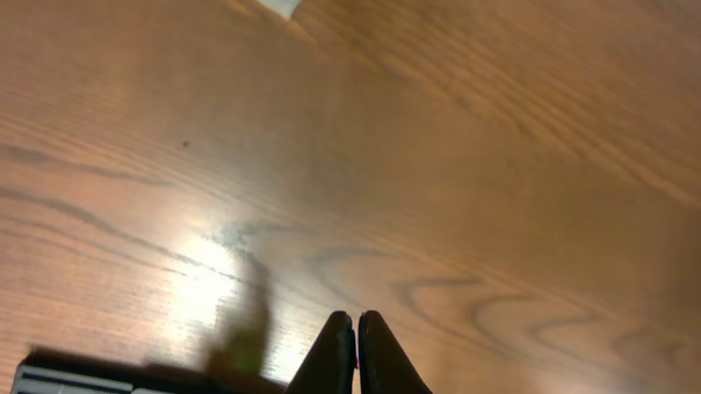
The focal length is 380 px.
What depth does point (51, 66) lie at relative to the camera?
34.1 centimetres

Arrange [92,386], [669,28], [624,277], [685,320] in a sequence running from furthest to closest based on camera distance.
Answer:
[685,320] > [624,277] > [669,28] > [92,386]

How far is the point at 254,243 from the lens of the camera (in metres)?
0.401

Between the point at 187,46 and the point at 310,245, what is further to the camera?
the point at 310,245

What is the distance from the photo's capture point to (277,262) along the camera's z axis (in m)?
0.409

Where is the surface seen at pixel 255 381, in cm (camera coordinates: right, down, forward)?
(-10.7, 21.0, 42.8)

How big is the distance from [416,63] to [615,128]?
0.896 ft

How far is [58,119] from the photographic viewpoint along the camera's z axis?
0.348 m

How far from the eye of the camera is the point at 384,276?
43.5 cm

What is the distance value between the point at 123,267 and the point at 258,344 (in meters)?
0.162

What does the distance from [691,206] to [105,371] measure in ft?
2.459

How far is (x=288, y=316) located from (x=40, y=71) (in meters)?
0.334

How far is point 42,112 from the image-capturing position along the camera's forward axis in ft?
1.133

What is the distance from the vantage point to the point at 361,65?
391 millimetres

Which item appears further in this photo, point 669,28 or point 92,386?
point 669,28

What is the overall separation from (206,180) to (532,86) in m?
0.375

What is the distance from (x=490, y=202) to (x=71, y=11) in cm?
46.3

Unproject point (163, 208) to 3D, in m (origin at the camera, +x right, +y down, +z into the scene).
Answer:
(-0.187, 0.011, 0.378)

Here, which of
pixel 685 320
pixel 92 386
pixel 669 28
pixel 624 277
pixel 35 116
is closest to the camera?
pixel 35 116

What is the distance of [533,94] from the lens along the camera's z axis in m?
0.431

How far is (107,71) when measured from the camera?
1.147ft

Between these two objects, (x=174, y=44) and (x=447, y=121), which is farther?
(x=447, y=121)

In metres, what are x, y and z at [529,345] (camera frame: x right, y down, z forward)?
(0.237, 0.197, 0.490)
